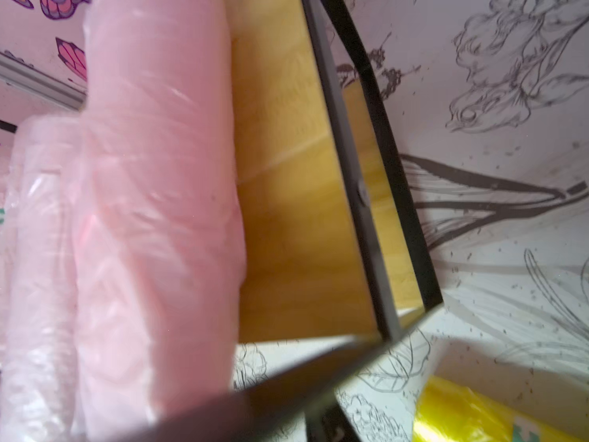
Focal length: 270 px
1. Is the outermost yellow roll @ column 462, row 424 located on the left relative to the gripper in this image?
no
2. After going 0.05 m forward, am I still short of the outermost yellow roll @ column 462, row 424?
no
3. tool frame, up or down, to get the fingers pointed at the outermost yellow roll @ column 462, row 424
down
